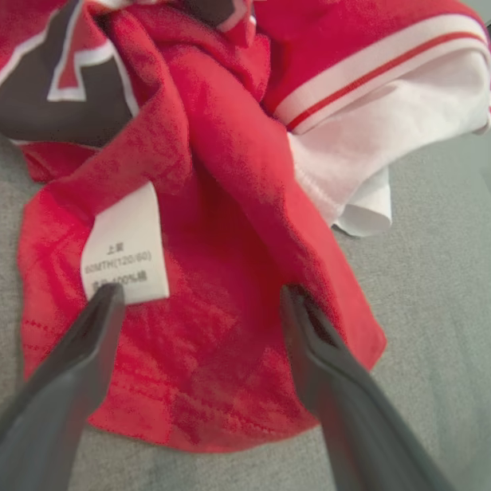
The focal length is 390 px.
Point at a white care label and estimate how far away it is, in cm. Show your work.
Position in the image: (126, 243)
Endpoints: (115, 204), (128, 305)
Span in the image = √((128 − 115)² + (305 − 204)²) = 102 px
True span ≈ 2.9 cm
Depth = focal length × true span ÷ span in the image = 390 × 2.9 ÷ 102 = 11.1 cm
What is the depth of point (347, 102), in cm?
15.1
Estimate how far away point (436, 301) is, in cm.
25.8
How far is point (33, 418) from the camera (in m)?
0.07
